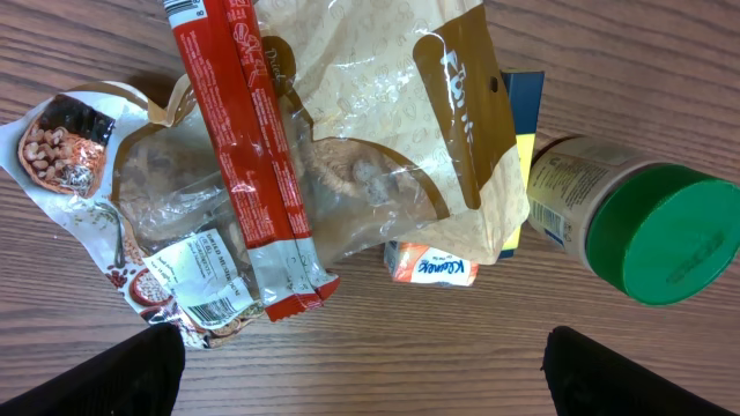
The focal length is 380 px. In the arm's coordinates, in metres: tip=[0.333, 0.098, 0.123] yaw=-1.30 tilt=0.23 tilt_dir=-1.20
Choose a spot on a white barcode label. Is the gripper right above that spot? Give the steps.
White barcode label: pixel (550, 220)
Spot straight below the gripper: (331, 231)
Error right in the image ~ 0.128 m
Error up in the image ~ -0.019 m (measured parallel to the ground, though from here the point appears above the landing spot)
Image right, in the arm's axes = (cos(yaw), sin(yaw)) = (cos(-1.30), sin(-1.30)) = (0.267, -0.964)
Image up, in the arm's axes = (-sin(yaw), cos(yaw)) = (0.964, 0.267)
Move = error right * image right + error up * image up = 0.128 * (0.267, -0.964) + (-0.019) * (0.964, 0.267) = (0.016, -0.128) m
Goal = tip + move = (0.333, 0.098) + (0.016, -0.128) = (0.349, -0.030) m
Distance to move = sqrt(0.016**2 + (-0.128)**2) = 0.129 m
Lined up (within 0.02 m)? 0.129 >= 0.02, so no
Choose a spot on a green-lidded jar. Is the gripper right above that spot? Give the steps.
Green-lidded jar: pixel (636, 213)
Spot straight below the gripper: (331, 231)
Error right in the image ~ 0.132 m
Error up in the image ~ 0.004 m
Image right, in the arm's axes = (cos(yaw), sin(yaw)) = (cos(-1.30), sin(-1.30)) = (0.267, -0.964)
Image up, in the arm's axes = (-sin(yaw), cos(yaw)) = (0.964, 0.267)
Move = error right * image right + error up * image up = 0.132 * (0.267, -0.964) + 0.004 * (0.964, 0.267) = (0.039, -0.126) m
Goal = tip + move = (0.333, 0.098) + (0.039, -0.126) = (0.372, -0.028) m
Distance to move = sqrt(0.039**2 + (-0.126)**2) = 0.132 m
Lined up (within 0.02 m)? 0.132 >= 0.02, so no
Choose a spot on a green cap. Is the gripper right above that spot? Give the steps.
Green cap: pixel (664, 231)
Spot straight below the gripper: (331, 231)
Error right in the image ~ 0.144 m
Error up in the image ~ -0.004 m
Image right, in the arm's axes = (cos(yaw), sin(yaw)) = (cos(-1.30), sin(-1.30)) = (0.267, -0.964)
Image up, in the arm's axes = (-sin(yaw), cos(yaw)) = (0.964, 0.267)
Move = error right * image right + error up * image up = 0.144 * (0.267, -0.964) + (-0.004) * (0.964, 0.267) = (0.035, -0.140) m
Goal = tip + move = (0.333, 0.098) + (0.035, -0.140) = (0.368, -0.042) m
Distance to move = sqrt(0.035**2 + (-0.140)**2) = 0.144 m
Lined up (within 0.02 m)? 0.144 >= 0.02, so no
